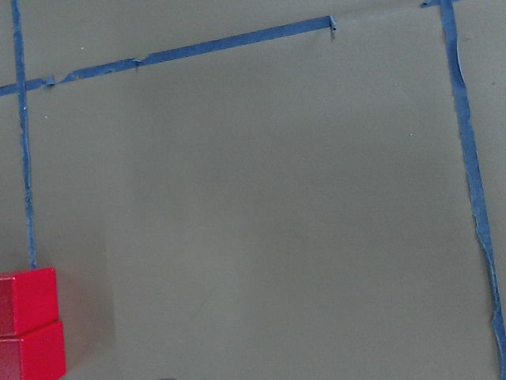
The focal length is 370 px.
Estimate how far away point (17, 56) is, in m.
0.370
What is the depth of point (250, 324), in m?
0.312
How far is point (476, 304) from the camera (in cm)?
28.0
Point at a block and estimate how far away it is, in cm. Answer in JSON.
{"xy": [28, 301], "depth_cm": 31.2}
